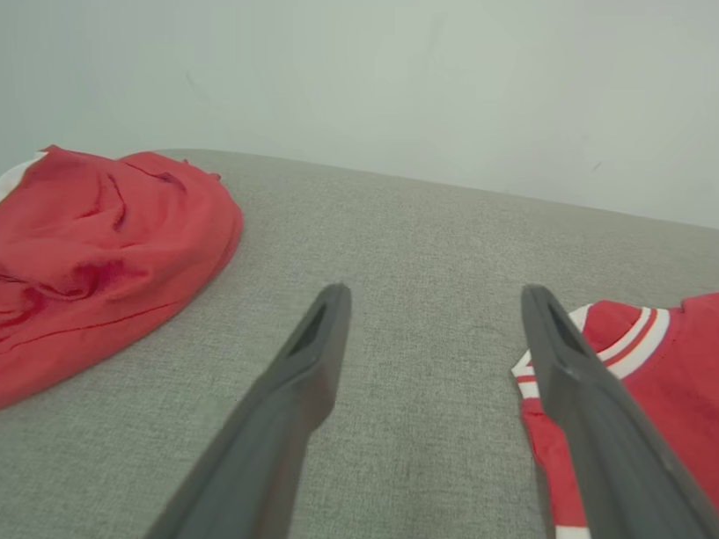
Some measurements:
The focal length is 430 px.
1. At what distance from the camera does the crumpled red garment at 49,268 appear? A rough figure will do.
218 millimeters
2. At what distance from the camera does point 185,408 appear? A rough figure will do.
204 millimeters
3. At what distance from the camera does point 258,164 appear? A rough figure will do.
457 millimeters
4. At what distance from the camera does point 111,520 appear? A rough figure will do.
168 millimeters
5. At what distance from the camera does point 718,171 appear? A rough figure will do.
563 millimeters
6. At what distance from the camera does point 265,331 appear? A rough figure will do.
243 millimeters
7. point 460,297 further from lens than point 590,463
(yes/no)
yes
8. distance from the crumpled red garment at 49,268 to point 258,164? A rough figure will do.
266 millimeters
